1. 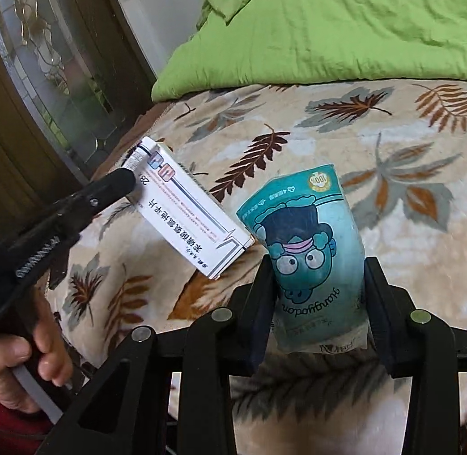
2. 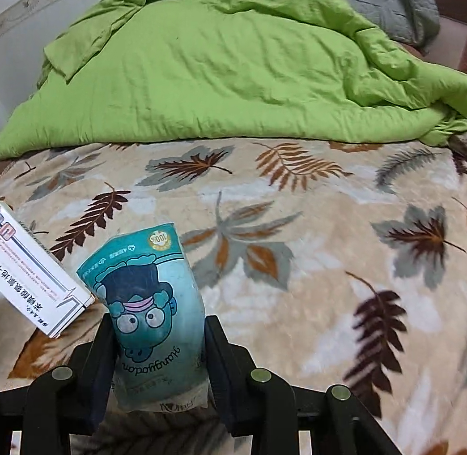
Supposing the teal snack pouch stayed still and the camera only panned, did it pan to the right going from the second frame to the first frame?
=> no
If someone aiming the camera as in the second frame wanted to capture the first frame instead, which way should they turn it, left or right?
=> left
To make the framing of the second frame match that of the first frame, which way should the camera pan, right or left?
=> left
